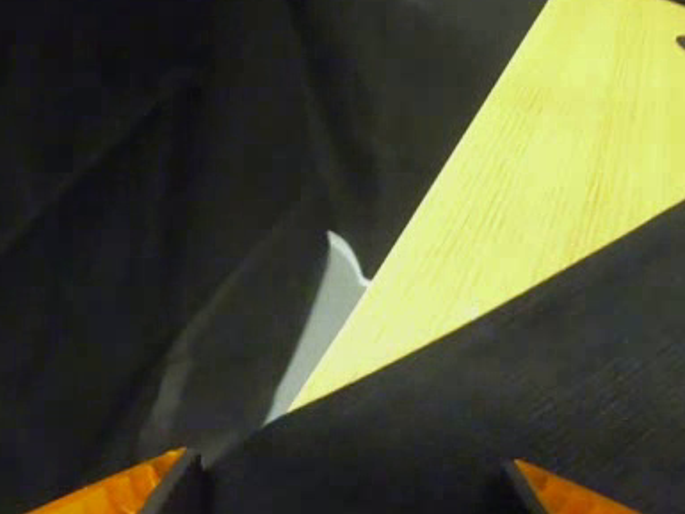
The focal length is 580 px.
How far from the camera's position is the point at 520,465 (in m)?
0.132

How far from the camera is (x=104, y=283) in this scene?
0.575 m

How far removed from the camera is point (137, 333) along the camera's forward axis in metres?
0.657

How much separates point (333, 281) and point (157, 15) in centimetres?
65.8

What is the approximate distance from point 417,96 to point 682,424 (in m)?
0.644

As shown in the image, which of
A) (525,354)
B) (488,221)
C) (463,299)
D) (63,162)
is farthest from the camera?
(63,162)

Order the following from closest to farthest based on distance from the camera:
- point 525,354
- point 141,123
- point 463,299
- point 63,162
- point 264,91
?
point 525,354, point 463,299, point 63,162, point 141,123, point 264,91

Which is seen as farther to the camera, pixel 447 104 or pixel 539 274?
pixel 447 104

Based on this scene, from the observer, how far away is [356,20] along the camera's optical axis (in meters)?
0.666

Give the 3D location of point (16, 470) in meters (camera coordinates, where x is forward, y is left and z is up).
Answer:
(0.502, 0.358, -0.266)

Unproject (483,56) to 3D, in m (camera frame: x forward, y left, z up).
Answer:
(0.630, -0.170, 0.278)

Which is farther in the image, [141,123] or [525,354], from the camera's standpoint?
[141,123]

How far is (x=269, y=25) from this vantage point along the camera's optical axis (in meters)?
0.676

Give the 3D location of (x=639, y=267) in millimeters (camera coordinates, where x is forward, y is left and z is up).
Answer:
(193, -113, -5)

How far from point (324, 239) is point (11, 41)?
716 mm

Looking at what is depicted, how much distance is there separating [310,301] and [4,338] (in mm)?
606

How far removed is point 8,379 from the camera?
47.1 centimetres

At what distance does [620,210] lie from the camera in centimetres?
22.4

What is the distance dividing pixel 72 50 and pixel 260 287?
552 mm

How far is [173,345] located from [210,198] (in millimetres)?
233

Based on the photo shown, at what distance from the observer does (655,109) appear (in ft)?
0.945

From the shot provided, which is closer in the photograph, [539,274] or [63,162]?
[539,274]

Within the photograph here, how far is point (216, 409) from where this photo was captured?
85.6 cm
